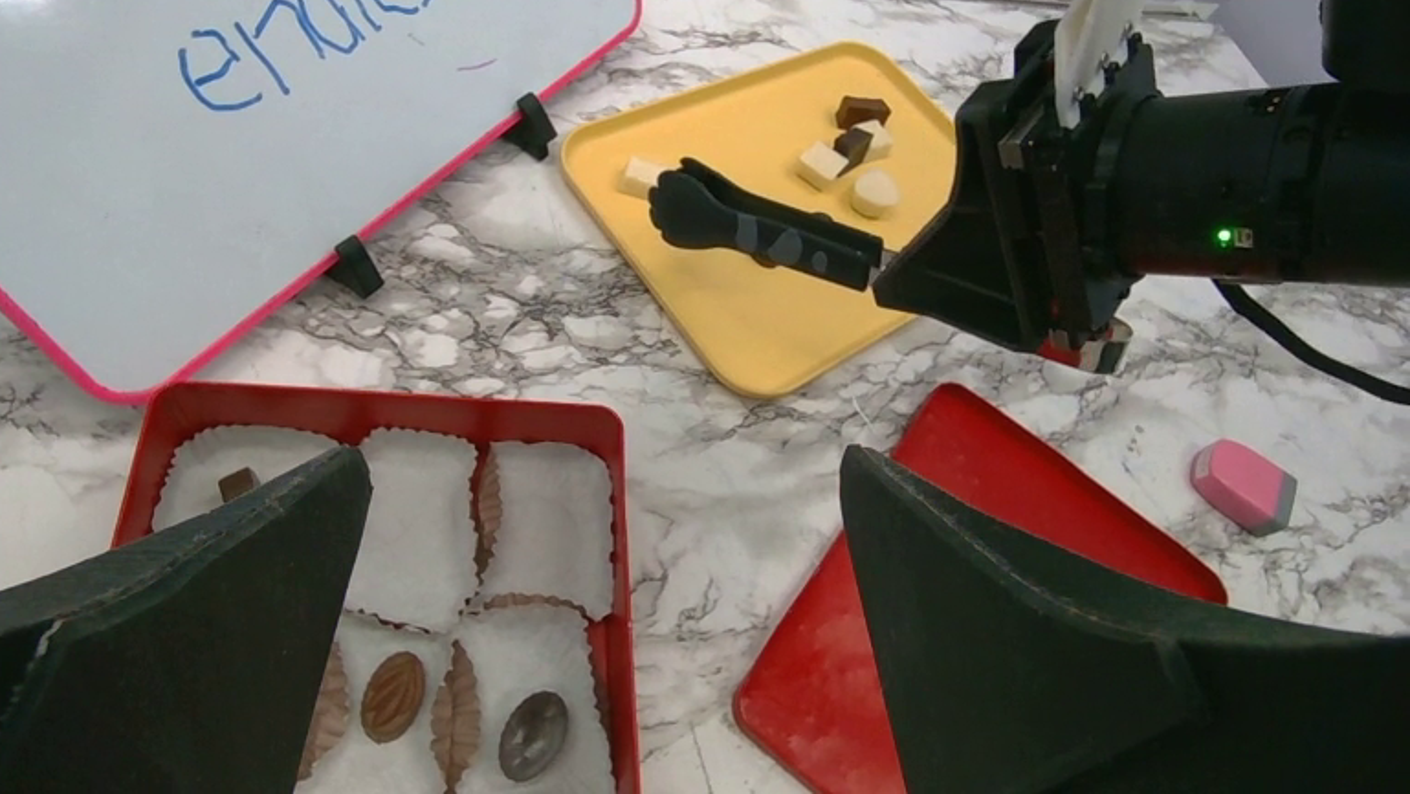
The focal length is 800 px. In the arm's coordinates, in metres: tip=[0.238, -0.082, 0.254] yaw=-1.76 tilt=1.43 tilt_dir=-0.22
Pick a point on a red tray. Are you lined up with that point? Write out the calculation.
Red tray: at (813, 719)
Where the gripper would land, going straight down: (505, 687)
Error right in the picture ≈ 0.145 m
Error up in the picture ≈ -0.009 m
Picture right, in the arm's axes = (cos(yaw), sin(yaw)) = (cos(-1.76), sin(-1.76)) = (-0.188, -0.982)
Picture up, in the arm's axes = (-sin(yaw), cos(yaw)) = (0.982, -0.188)
Move = error right * picture right + error up * picture up = 0.145 * (-0.188, -0.982) + (-0.009) * (0.982, -0.188) = (-0.036, -0.141) m
Goal = tip + move = (0.238, -0.082) + (-0.036, -0.141) = (0.202, -0.223) m
Distance to move = sqrt((-0.036)^2 + (-0.141)^2) = 0.146 m
Lined up (within 0.02 m)? 0.146 >= 0.02, so no
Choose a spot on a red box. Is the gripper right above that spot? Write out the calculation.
Red box: at (193, 408)
Where the gripper would land, going straight down: (505, 687)
Error right in the picture ≈ -0.147 m
Error up in the picture ≈ 0.103 m
Picture right, in the arm's axes = (cos(yaw), sin(yaw)) = (cos(-1.76), sin(-1.76)) = (-0.188, -0.982)
Picture up, in the arm's axes = (-sin(yaw), cos(yaw)) = (0.982, -0.188)
Move = error right * picture right + error up * picture up = -0.147 * (-0.188, -0.982) + 0.103 * (0.982, -0.188) = (0.129, 0.125) m
Goal = tip + move = (0.238, -0.082) + (0.129, 0.125) = (0.367, 0.043) m
Distance to move = sqrt(0.129^2 + 0.125^2) = 0.180 m
Lined up (within 0.02 m)? 0.180 >= 0.02, so no
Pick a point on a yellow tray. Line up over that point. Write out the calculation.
Yellow tray: at (776, 325)
Where the gripper would land, going straight down: (505, 687)
Error right in the picture ≈ 0.146 m
Error up in the picture ≈ 0.212 m
Picture right, in the arm's axes = (cos(yaw), sin(yaw)) = (cos(-1.76), sin(-1.76)) = (-0.188, -0.982)
Picture up, in the arm's axes = (-sin(yaw), cos(yaw)) = (0.982, -0.188)
Move = error right * picture right + error up * picture up = 0.146 * (-0.188, -0.982) + 0.212 * (0.982, -0.188) = (0.181, -0.183) m
Goal = tip + move = (0.238, -0.082) + (0.181, -0.183) = (0.419, -0.265) m
Distance to move = sqrt(0.181^2 + (-0.183)^2) = 0.257 m
Already lined up (within 0.02 m)? 0.257 >= 0.02, so no
